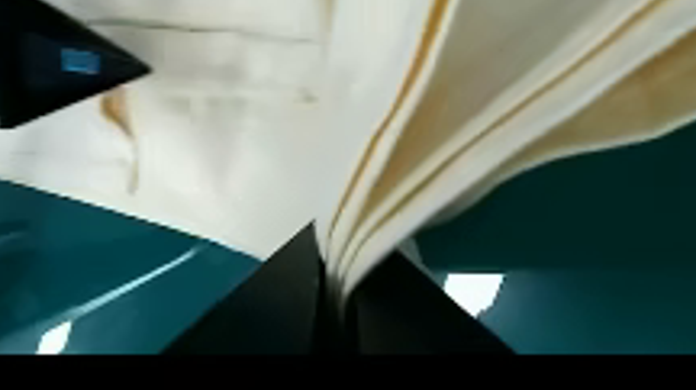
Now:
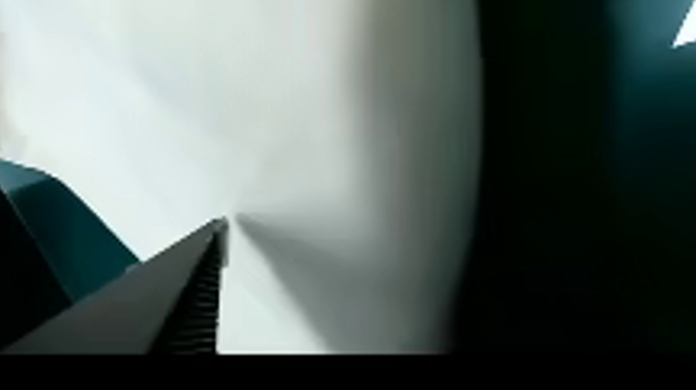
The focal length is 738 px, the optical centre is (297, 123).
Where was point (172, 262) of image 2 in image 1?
on the gripper
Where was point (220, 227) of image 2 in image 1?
on the gripper
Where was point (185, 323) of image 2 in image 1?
on the gripper
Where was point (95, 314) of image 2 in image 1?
on the gripper
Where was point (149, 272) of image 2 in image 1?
on the gripper
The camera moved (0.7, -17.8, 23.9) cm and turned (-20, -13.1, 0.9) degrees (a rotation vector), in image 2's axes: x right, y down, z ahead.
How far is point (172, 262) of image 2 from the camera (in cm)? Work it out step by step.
Match in image 1: it moves with the camera, so can't triangulate
Depth by eye ~ 13.8 cm
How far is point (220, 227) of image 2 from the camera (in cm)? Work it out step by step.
Match in image 1: it moves with the camera, so can't triangulate
Depth by eye ~ 16.3 cm
